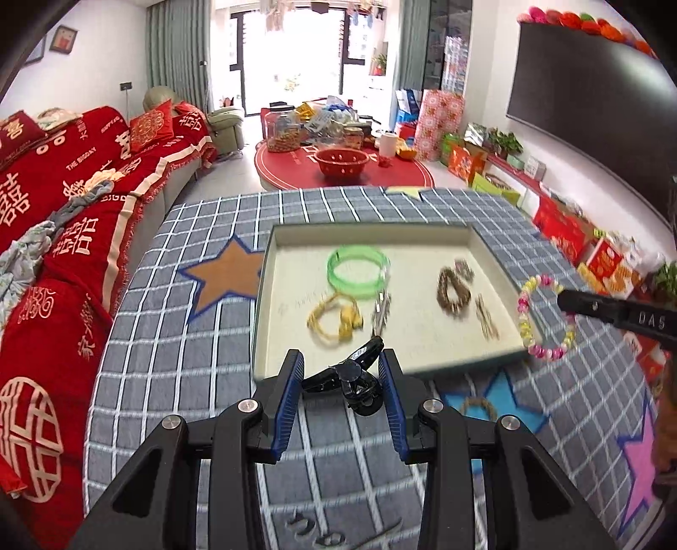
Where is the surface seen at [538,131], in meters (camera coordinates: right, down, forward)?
(1.636, -1.318, 1.406)

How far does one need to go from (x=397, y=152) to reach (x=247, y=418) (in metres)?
1.14

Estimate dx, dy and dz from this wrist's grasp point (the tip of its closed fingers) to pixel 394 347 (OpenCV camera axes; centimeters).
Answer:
(5.0, 2.0, 10.9)

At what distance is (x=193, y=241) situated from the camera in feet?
1.16

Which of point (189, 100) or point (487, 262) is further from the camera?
point (189, 100)

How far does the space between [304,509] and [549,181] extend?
7.889ft

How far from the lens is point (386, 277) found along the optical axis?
287mm

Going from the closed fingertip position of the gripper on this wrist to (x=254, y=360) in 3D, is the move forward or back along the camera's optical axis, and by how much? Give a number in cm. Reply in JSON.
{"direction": "forward", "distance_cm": 6.1}

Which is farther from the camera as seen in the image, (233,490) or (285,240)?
(285,240)

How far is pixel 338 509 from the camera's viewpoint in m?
0.14

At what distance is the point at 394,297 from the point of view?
0.28 m

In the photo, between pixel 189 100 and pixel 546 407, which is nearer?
pixel 546 407

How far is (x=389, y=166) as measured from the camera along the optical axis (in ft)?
2.96

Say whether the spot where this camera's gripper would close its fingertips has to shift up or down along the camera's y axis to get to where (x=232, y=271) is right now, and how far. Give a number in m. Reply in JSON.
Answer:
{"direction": "up", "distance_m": 0.058}

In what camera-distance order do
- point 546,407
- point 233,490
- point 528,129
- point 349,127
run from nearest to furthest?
point 233,490, point 546,407, point 349,127, point 528,129

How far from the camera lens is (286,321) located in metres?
0.26

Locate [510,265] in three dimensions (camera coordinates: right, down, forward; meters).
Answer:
(0.263, -0.037, 0.344)

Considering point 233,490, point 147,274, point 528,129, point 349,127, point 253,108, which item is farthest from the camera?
point 253,108

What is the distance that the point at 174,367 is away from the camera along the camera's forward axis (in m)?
0.21

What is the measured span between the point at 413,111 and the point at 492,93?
984 mm

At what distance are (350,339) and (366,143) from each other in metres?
1.11

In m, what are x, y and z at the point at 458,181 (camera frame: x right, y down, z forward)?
(1.040, -0.960, 2.010)

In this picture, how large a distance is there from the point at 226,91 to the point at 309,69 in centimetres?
141.8

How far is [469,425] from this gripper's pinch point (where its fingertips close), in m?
0.08

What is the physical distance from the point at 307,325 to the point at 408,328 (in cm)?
10.0

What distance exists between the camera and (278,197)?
44.7cm

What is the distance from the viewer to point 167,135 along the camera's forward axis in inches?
53.18
